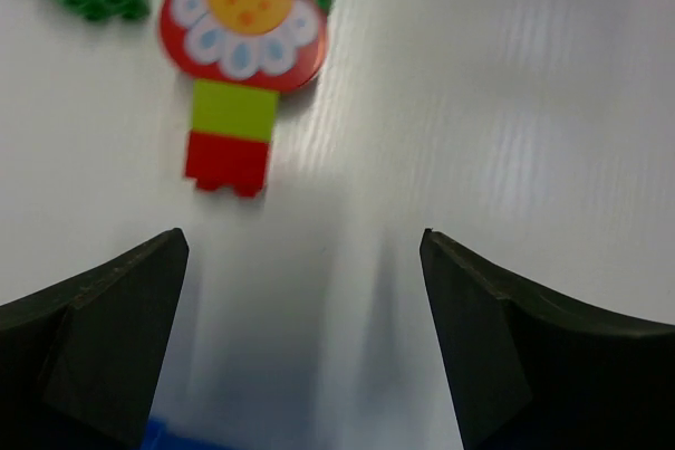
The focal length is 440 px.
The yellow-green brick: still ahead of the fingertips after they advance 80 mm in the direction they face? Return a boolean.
false
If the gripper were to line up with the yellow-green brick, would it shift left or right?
Left, that's it.
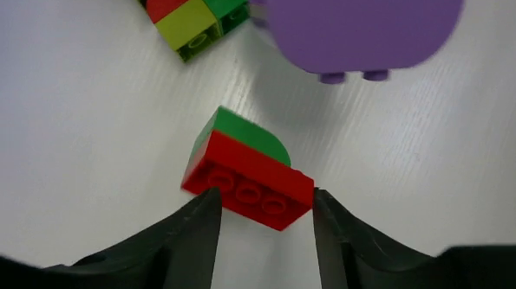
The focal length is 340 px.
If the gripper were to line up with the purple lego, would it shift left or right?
Right, that's it.
